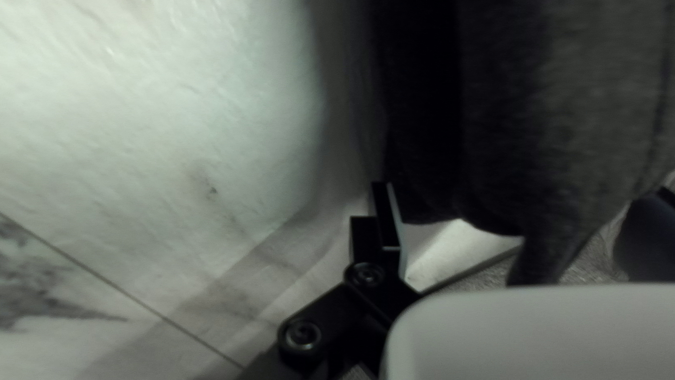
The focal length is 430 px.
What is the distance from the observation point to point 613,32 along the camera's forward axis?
8.8 centimetres

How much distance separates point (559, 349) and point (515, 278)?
69mm

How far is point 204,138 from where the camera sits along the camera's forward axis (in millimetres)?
119

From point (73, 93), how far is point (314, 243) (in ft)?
0.329

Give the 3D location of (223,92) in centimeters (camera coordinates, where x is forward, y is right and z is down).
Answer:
(11.6, -3.1, -2.6)

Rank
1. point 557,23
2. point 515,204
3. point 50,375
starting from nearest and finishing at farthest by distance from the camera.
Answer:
point 557,23, point 515,204, point 50,375

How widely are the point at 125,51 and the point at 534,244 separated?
0.112 meters

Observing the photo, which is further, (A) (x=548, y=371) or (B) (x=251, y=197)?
(B) (x=251, y=197)

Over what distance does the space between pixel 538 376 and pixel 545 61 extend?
0.200 feet

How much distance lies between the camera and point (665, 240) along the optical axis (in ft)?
0.422

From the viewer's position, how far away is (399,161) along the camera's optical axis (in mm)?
159

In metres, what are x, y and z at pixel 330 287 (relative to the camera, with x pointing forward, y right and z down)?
(0.194, -0.003, 0.044)

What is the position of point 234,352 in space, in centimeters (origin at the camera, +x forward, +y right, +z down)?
(17.8, -4.3, 6.8)

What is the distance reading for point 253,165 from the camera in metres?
0.134

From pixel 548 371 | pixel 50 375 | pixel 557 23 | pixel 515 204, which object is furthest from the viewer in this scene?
pixel 50 375

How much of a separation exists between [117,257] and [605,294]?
0.120m

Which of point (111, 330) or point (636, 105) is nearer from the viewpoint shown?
point (636, 105)

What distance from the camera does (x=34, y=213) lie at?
0.338 ft

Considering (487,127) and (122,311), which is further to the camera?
(122,311)

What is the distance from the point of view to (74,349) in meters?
0.130

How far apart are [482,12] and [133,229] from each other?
0.344ft

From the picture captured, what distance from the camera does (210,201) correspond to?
131mm

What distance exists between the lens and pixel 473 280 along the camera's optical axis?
0.835 feet
